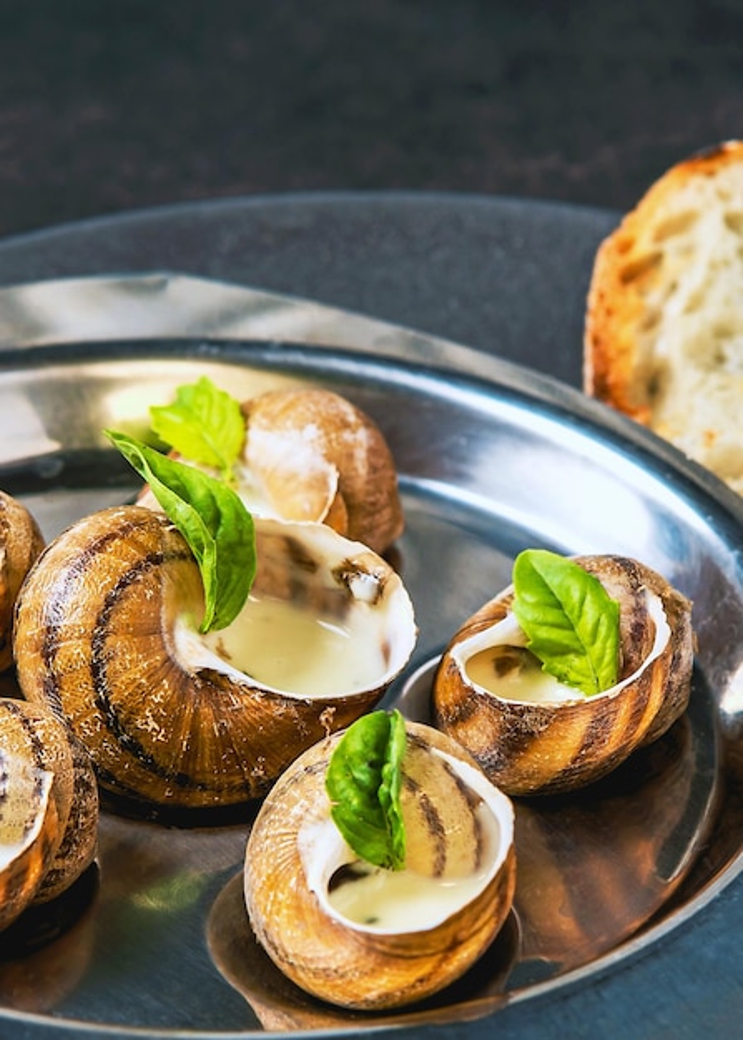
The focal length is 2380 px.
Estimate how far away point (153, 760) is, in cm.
23.6
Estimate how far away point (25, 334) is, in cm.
31.3
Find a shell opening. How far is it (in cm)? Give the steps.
Position in the image: (309, 618)
Endpoints: (175, 645), (409, 600)
Apparent size = √((409 − 175)² + (645 − 600)²) = 238 px
Real size ≈ 2.5 cm
Depth = focal length × real size ÷ apparent size = 2380 × 2.5 ÷ 238 = 25.0 cm
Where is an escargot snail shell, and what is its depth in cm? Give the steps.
Position in the image: (185, 678)
Endpoints: (15, 655), (411, 648)
Apparent size = √((411 − 15)² + (655 − 648)²) = 396 px
Real size ≈ 3.9 cm
Depth = focal length × real size ÷ apparent size = 2380 × 3.9 ÷ 396 = 23.4 cm
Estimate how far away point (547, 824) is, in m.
0.244
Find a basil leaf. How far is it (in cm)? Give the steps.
Position in the image: (201, 527)
Endpoints: (113, 431), (245, 600)
Apparent size = √((245 − 113)² + (600 − 431)²) = 214 px
Real size ≈ 2.2 cm
Depth = focal length × real size ÷ apparent size = 2380 × 2.2 ÷ 214 = 24.5 cm
